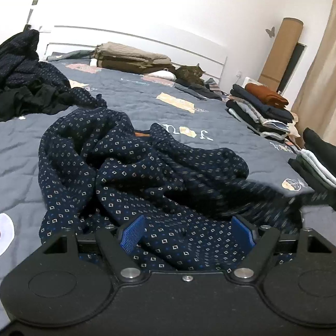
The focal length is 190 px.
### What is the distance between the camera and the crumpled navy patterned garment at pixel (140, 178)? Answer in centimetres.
24.5 centimetres.

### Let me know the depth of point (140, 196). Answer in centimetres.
25.2 centimetres.

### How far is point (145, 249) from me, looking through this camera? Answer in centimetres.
19.3 centimetres.

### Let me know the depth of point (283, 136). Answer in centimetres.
91.4 centimetres.

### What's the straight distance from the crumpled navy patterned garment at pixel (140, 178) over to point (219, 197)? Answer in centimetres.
11.1 centimetres.

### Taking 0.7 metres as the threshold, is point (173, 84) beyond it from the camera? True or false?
True.

